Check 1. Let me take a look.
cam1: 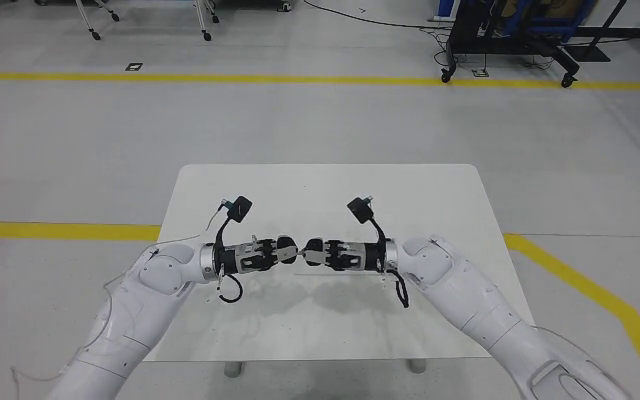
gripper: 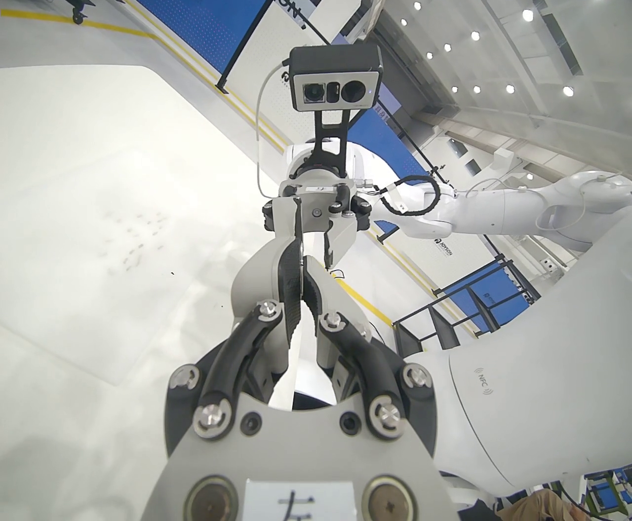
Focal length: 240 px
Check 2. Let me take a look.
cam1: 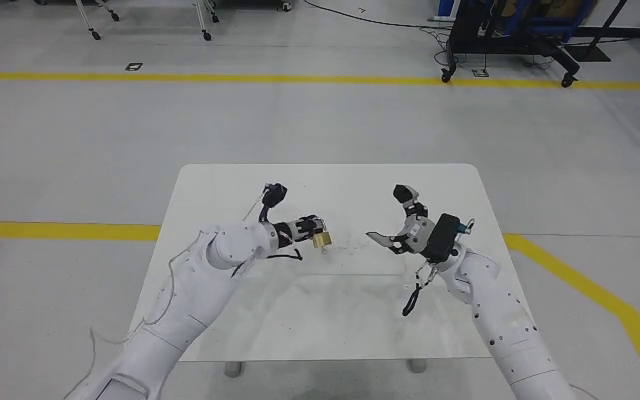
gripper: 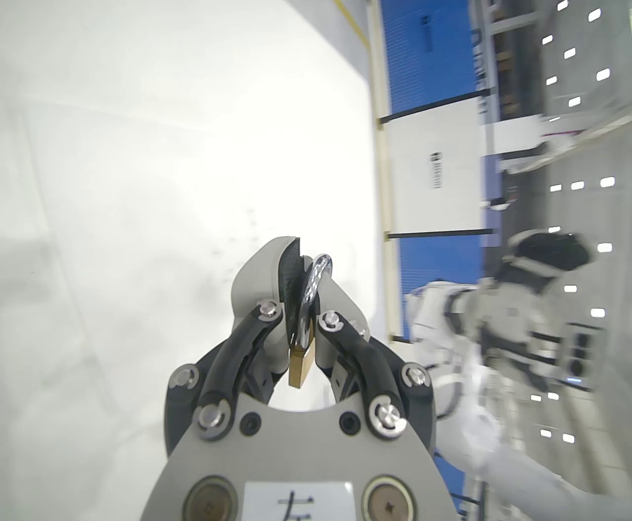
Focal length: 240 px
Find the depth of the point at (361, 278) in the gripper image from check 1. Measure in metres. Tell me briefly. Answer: Maybe 2.67m.
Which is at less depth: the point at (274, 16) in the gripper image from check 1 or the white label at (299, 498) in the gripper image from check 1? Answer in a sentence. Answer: That's the white label at (299, 498) in the gripper image from check 1.
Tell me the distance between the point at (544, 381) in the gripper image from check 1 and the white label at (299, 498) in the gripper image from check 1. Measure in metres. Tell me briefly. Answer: Somewhere around 0.38m.
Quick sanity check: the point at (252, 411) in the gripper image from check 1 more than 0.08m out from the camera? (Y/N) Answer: N
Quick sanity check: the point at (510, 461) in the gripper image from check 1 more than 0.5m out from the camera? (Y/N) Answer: N
